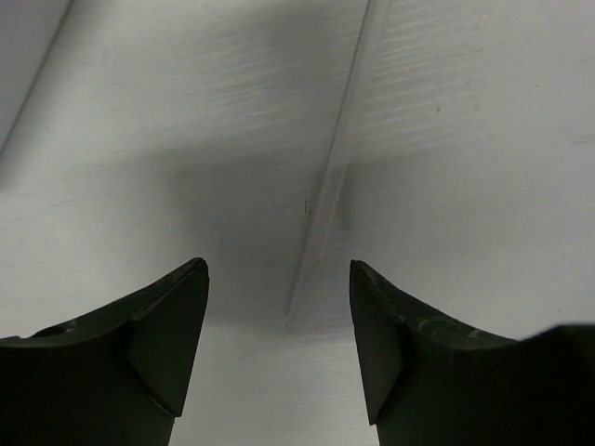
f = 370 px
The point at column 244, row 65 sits 4.6 in from the camera.
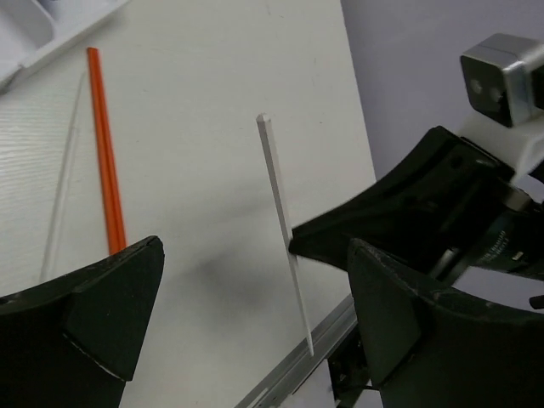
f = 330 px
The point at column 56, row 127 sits 9.9 in from the camera.
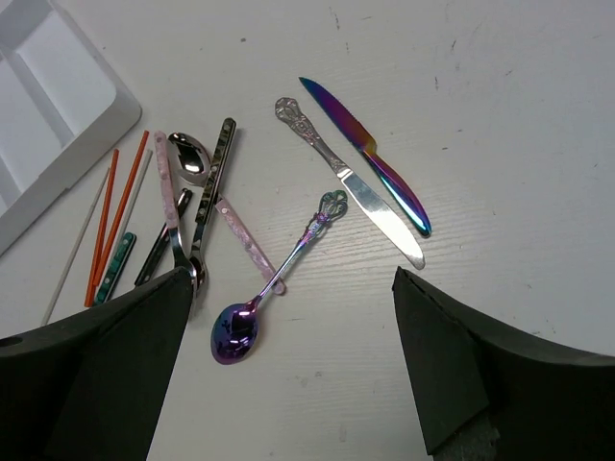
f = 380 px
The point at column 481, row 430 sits 3.0 in from the camera.
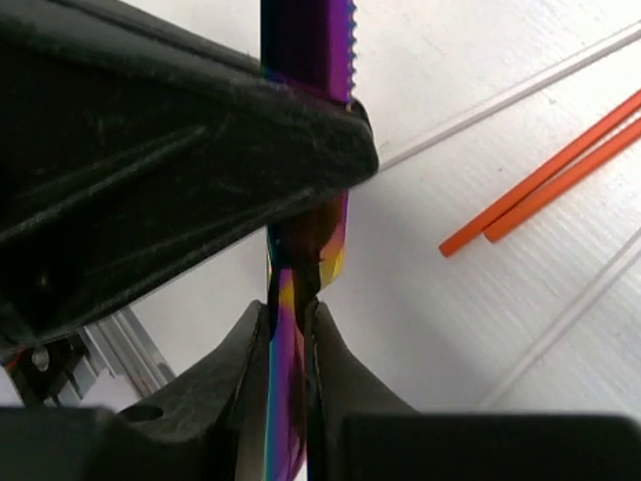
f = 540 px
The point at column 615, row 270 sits 8.6 in from the camera.
